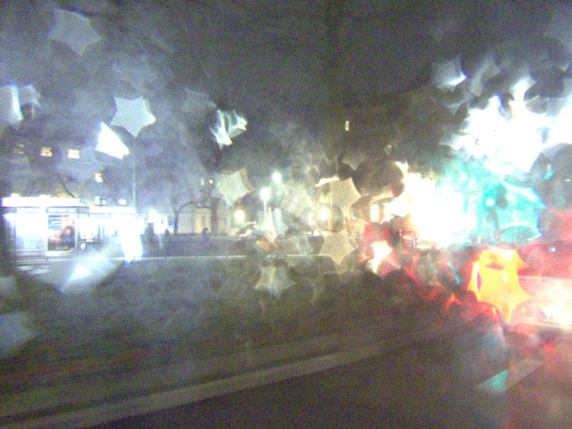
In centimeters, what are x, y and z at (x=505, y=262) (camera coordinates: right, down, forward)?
(268, 56, 468)

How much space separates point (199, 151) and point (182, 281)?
33216 mm

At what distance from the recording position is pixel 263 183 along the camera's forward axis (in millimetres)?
39157

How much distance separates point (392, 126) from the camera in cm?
902

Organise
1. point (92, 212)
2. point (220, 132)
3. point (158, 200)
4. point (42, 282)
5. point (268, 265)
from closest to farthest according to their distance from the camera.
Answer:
point (42, 282)
point (268, 265)
point (92, 212)
point (220, 132)
point (158, 200)

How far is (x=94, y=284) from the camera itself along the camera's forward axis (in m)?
6.74

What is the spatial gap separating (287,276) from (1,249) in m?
4.32

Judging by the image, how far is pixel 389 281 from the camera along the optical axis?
7.31m

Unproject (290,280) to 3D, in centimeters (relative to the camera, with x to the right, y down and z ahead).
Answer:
(8, 107, 657)

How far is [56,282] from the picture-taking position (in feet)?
18.9

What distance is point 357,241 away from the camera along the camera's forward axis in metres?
20.0

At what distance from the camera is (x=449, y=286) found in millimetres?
7954

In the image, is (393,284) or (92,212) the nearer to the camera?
(393,284)

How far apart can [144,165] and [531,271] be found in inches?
2329

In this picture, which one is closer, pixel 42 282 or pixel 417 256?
pixel 42 282

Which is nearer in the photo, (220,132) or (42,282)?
(42,282)

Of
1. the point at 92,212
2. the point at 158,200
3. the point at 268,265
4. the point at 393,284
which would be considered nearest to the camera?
the point at 393,284

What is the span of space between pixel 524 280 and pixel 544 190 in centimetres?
4816

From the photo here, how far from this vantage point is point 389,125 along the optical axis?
30.1 feet

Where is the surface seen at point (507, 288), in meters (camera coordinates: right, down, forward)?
(2.67, 0.85, 4.62)

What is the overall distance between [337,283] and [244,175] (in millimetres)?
36942

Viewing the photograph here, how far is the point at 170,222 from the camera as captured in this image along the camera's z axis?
59.0m

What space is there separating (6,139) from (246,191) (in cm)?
3221
